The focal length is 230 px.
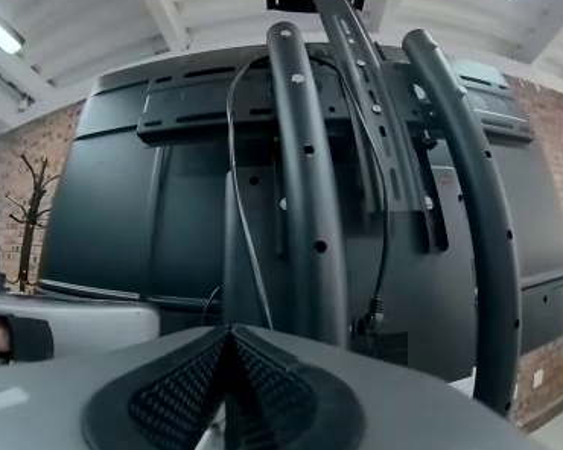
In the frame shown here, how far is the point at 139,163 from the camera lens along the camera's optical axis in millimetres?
344

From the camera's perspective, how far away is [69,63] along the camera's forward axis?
3.829ft

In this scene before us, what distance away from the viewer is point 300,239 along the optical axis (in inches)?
7.90

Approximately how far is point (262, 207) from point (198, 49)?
1.751m

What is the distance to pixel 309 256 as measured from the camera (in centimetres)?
19.3

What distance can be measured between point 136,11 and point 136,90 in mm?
1453

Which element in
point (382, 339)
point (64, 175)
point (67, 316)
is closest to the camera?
point (67, 316)

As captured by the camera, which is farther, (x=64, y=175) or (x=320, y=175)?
(x=64, y=175)

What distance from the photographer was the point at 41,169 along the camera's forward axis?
2.605ft

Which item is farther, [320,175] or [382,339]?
[382,339]

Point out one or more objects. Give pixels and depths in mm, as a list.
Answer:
- screen stand (306, 184): 207 mm

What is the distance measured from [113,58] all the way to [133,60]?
17.2 cm

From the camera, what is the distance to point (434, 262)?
281 millimetres

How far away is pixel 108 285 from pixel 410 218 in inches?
17.50

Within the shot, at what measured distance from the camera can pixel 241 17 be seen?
126.2 centimetres

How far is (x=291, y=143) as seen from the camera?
0.222m

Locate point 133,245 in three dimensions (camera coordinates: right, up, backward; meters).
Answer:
(-0.226, -0.034, -0.307)

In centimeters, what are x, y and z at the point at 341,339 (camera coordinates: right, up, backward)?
(5.1, -9.2, -17.9)
